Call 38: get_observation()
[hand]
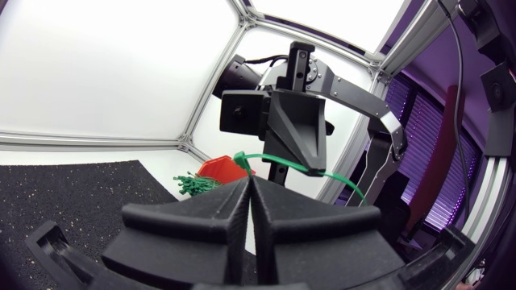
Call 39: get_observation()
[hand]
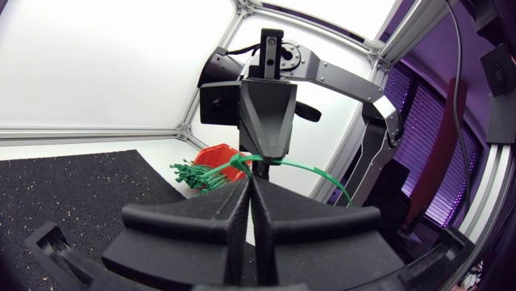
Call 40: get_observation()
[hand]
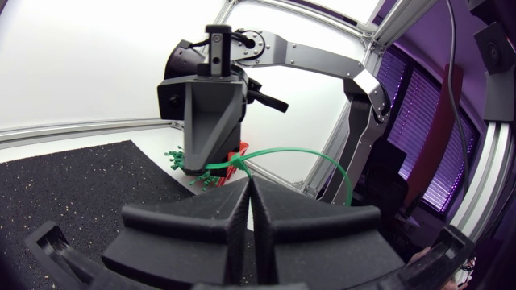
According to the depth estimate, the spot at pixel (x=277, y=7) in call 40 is 726 millimeters from the camera.
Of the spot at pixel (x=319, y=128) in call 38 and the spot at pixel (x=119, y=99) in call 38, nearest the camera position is the spot at pixel (x=319, y=128) in call 38.
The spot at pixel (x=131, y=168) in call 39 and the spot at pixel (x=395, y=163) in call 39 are 1998 millimeters apart.
